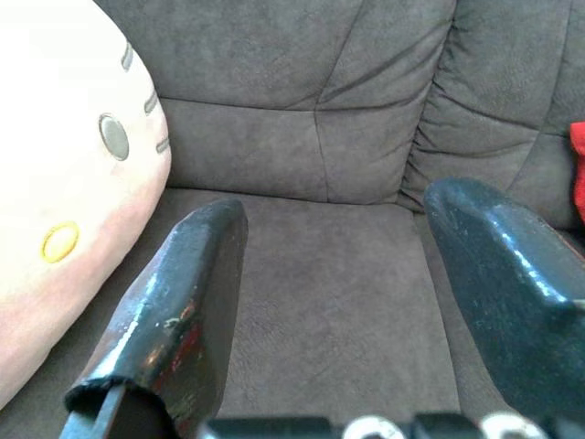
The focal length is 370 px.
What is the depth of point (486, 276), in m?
0.070
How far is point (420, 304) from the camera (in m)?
0.407
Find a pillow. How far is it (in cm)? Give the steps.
Position in the image: (578, 128)
Edge pixels: (577, 123), (577, 209)
Size in the image = 209 - 123 = 86 px
Real size ≈ 11.0 cm
Depth = focal length · real size / size in the image = 370 · 11.0 / 86 = 47.3 cm
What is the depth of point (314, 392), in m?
0.319
